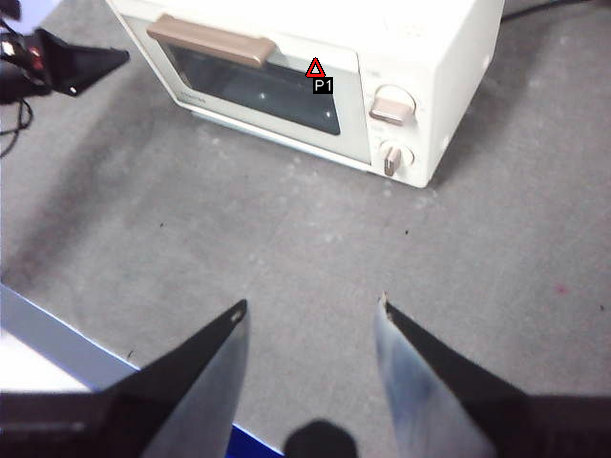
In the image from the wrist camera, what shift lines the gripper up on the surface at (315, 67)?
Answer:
0.3 centimeters right and 6.7 centimeters up
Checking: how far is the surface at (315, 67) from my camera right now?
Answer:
around 38.4 centimeters
